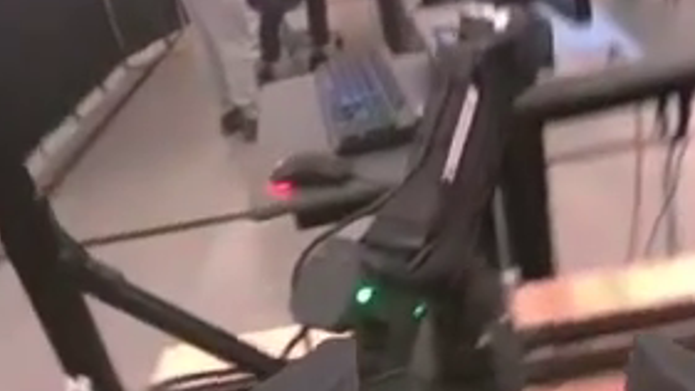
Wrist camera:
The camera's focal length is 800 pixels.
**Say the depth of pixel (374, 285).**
63.9 cm.

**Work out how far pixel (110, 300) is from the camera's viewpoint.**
74.9 cm.

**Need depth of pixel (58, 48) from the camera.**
430.2 cm.

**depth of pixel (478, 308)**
76.6 cm.

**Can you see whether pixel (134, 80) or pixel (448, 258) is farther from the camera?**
Pixel (134, 80).

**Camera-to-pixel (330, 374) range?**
9.1 cm.

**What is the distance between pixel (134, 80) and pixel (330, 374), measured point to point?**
519.8 cm.

